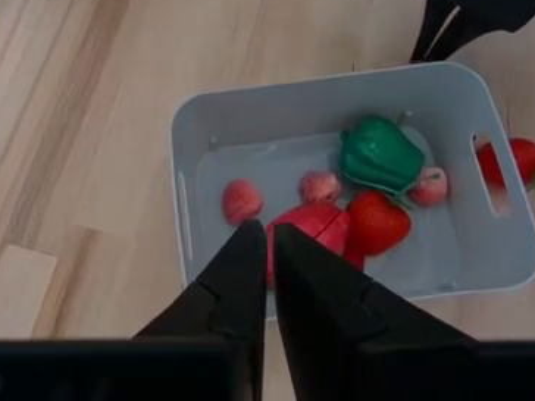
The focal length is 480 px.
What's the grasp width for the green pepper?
57mm, roughly.
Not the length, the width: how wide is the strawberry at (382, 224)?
It measures about 40mm.
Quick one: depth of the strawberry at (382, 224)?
I'd estimate 306mm.
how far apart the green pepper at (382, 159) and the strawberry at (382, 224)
It's about 44mm.
